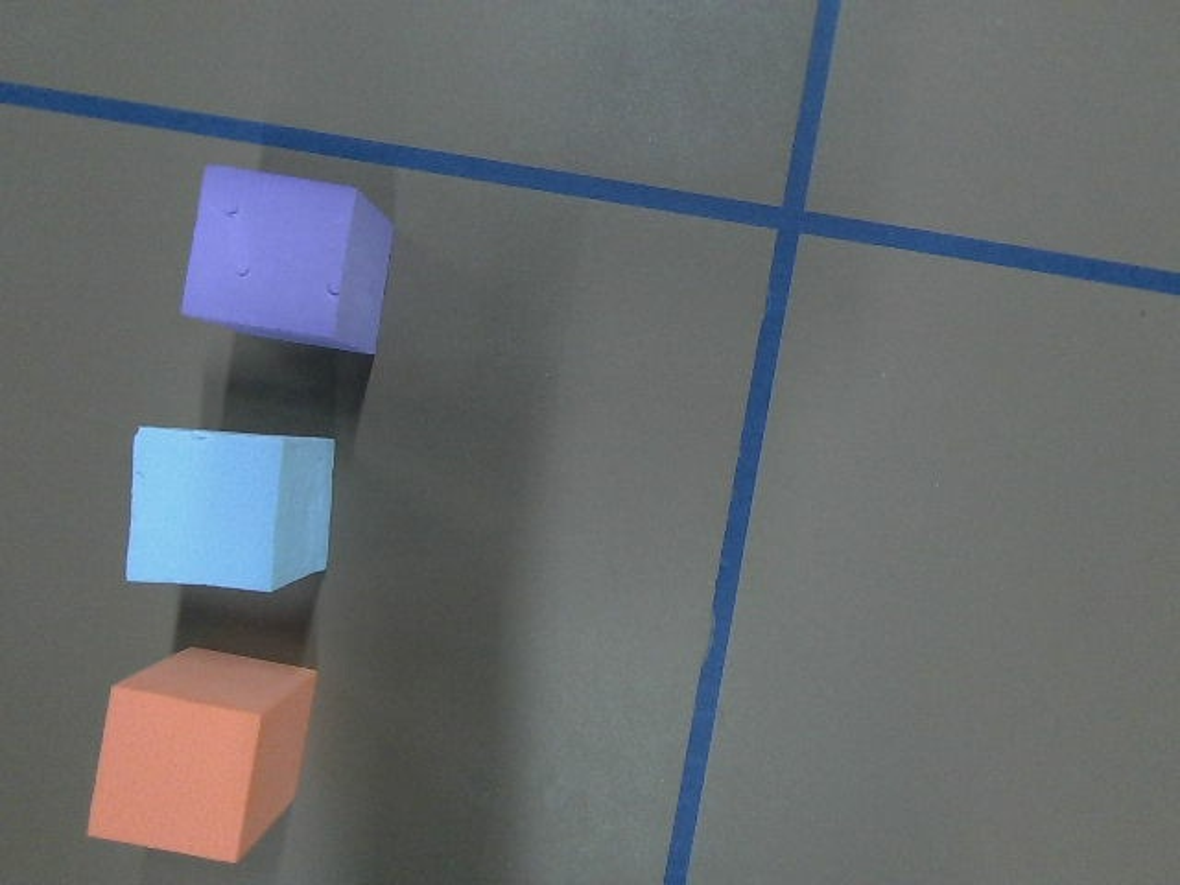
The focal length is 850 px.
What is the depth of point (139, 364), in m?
0.394
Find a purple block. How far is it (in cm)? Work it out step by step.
Position in the image: (288, 262)
Edges: (194, 242), (386, 274)
Apparent size = √((386 − 194)² + (274 − 242)²) = 195 px
Real size ≈ 8.1 cm
Distance = focal length × real size / apparent size = 850 × 8.1 / 195 = 35.3 cm
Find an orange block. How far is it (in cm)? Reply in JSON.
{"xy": [207, 727], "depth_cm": 32.7}
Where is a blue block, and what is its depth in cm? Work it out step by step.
Position in the image: (231, 507)
Edges: (224, 586), (235, 433)
Apparent size = √((235 − 224)² + (586 − 433)²) = 153 px
Real size ≈ 5.6 cm
Distance = focal length × real size / apparent size = 850 × 5.6 / 153 = 31.1 cm
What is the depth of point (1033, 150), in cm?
39.0
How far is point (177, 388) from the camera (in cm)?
39.4
